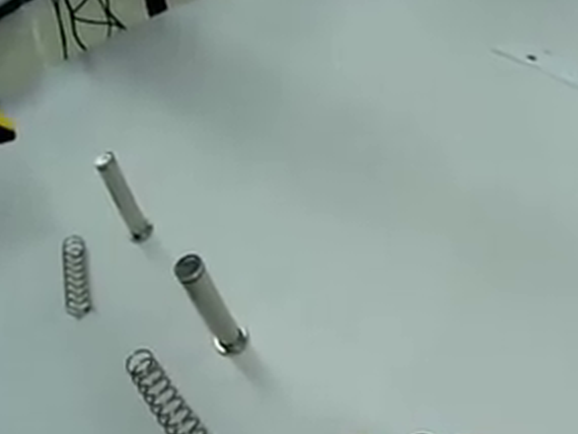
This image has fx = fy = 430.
### What's the as-the-crow-flies distance from pixel (51, 84) to pixel (201, 394) in inches? Leave out the unit.
19.4

### i need the depth for pixel (455, 349)
Report lengths in inches. Leave out the unit.
6.8

### Guess how far pixel (534, 416) is from the lens. Report lengths in inches. Leave out the unit.
5.6

### Please compute the straight-line distance between pixel (526, 114) and pixel (347, 104). Report lengths in inches. Leave out the unit.
5.5

### Estimate how far from the lens pixel (362, 41) is. Report lengths in inches. Leave out the unit.
16.2

### depth from camera for pixel (526, 114)
Report lengths in inches. Leave out the unit.
11.5

